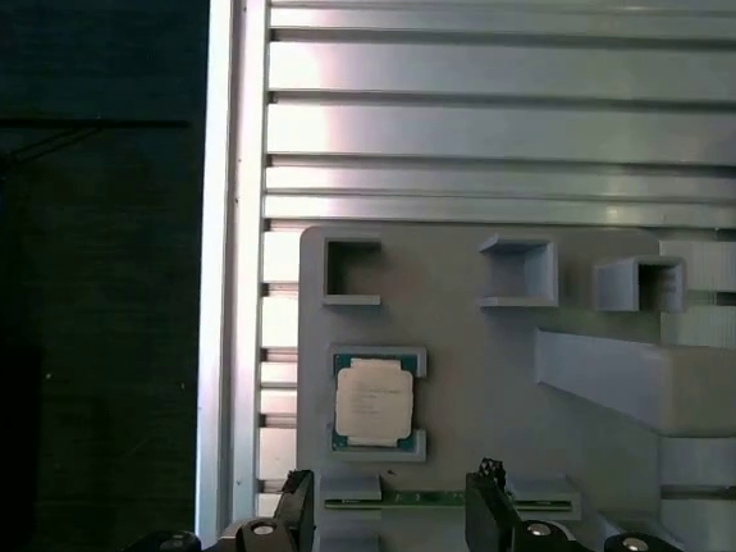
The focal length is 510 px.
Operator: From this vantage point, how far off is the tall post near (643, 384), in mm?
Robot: 177
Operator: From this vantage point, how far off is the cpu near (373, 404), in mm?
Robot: 284
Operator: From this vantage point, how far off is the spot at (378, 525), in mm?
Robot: 295
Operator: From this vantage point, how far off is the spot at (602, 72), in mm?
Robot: 321
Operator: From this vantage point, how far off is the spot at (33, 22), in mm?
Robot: 1187
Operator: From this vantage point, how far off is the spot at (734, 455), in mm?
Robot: 308
